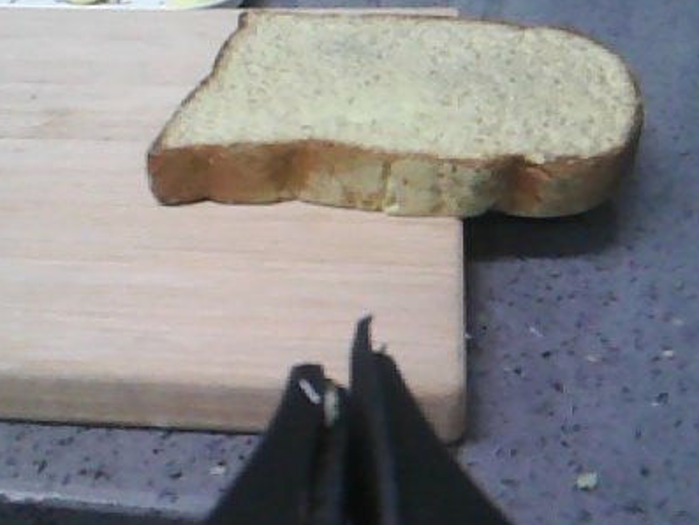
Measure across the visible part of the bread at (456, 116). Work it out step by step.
Actual span ≈ 13.9 cm
Edge pixels: (182, 104), (640, 125)
Span in pixels = sqrt((640 - 182)^2 + (125 - 104)^2) = 458 px
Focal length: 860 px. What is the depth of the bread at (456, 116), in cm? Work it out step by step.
Depth = focal length * actual span / span in pixels = 860 * 13.9 / 458 = 26.1 cm
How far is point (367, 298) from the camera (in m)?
0.215
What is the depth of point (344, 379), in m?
0.105
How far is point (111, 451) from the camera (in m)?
0.196
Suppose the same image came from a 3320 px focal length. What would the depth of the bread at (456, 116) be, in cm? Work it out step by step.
Depth = focal length * actual span / span in pixels = 3320 * 13.9 / 458 = 100.8 cm
